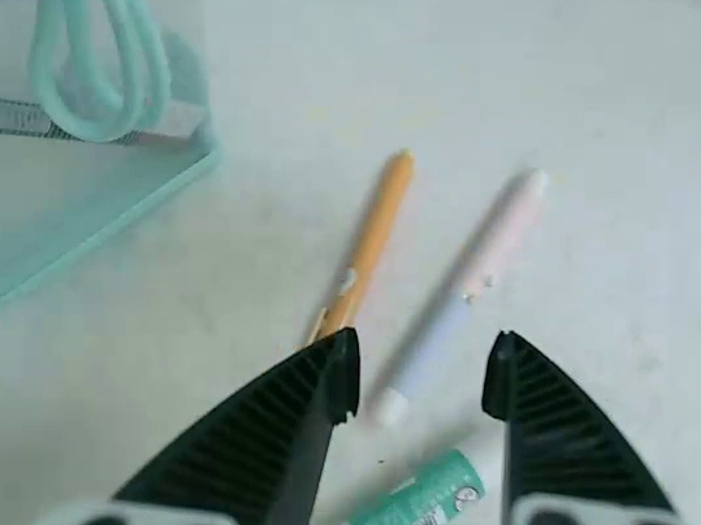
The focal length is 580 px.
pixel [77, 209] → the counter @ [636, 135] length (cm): 25.9
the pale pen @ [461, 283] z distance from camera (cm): 25.0
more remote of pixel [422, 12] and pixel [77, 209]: pixel [422, 12]
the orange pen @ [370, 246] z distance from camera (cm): 24.7
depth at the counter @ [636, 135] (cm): 28.3
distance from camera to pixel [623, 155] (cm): 27.9
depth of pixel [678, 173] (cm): 27.8
